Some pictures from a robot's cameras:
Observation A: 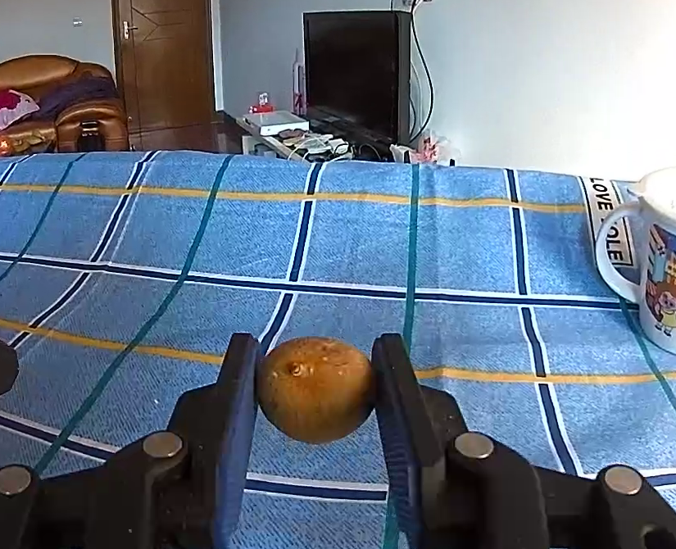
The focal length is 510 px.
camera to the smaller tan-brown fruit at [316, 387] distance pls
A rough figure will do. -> 11 cm
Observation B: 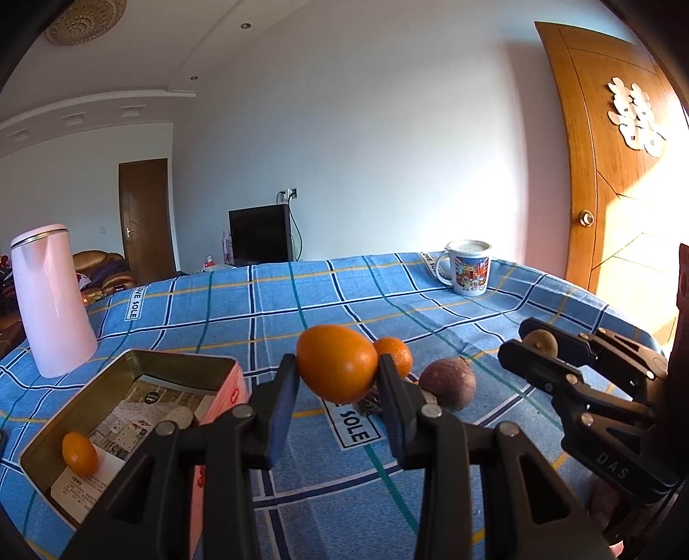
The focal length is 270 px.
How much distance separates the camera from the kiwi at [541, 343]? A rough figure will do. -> 12 cm
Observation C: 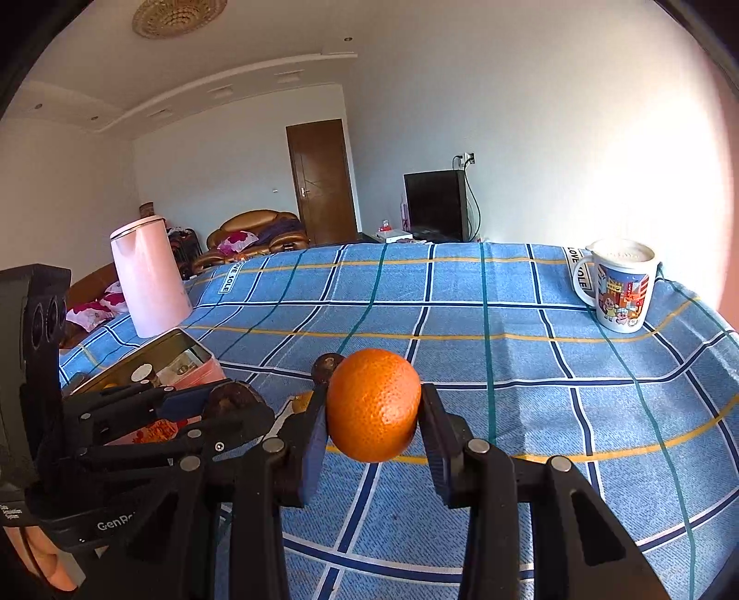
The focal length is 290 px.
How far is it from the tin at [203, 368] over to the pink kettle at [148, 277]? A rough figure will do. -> 32 cm
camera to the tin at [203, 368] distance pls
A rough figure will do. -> 23 cm
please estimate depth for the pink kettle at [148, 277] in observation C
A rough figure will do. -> 39 cm
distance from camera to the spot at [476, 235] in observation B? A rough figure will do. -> 109 cm
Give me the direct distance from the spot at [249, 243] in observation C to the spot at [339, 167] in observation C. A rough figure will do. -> 196 cm
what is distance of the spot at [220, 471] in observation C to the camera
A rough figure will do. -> 7 cm
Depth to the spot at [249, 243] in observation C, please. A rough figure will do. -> 327 cm
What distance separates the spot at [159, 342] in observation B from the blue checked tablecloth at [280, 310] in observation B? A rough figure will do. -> 21 cm
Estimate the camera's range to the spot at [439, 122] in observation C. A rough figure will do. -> 163 cm
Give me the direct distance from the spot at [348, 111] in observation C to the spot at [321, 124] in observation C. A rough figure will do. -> 47 cm
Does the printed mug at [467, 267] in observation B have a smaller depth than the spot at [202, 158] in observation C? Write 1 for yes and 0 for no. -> 1
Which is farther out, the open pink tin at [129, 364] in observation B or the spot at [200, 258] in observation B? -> The spot at [200, 258] in observation B
